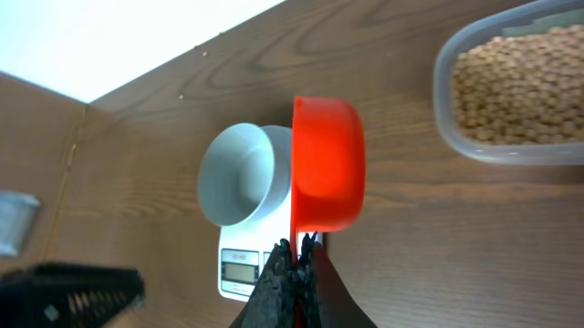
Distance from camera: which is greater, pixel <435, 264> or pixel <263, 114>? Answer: pixel <263, 114>
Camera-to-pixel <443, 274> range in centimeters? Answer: ~26.4 centimeters
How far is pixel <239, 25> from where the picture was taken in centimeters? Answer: ~54.9 centimeters
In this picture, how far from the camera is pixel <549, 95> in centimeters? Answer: ~21.5 centimeters
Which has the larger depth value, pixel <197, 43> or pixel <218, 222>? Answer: pixel <197, 43>
